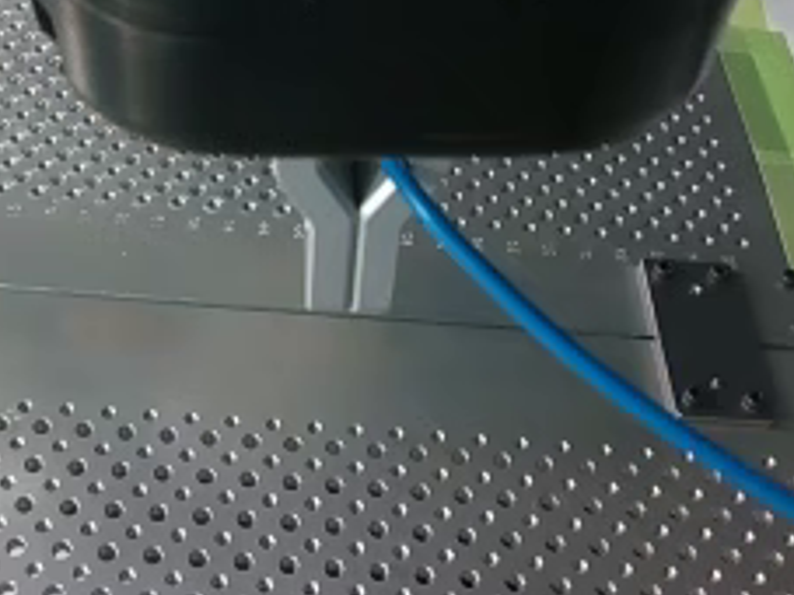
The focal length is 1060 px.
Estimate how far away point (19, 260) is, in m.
0.546
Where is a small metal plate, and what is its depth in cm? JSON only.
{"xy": [711, 351], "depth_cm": 53.1}
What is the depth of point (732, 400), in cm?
51.7
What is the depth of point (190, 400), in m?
0.501
